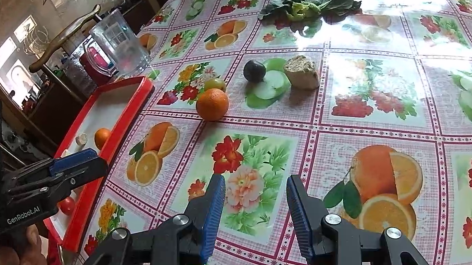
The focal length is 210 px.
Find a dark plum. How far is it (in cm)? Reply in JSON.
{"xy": [254, 70], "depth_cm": 24.1}
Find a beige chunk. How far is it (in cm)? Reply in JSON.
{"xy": [302, 77], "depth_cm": 20.7}
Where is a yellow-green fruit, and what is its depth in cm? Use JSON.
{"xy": [215, 84], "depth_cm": 24.2}
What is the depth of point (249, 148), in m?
0.198
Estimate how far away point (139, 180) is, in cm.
21.6
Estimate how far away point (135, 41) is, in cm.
37.2
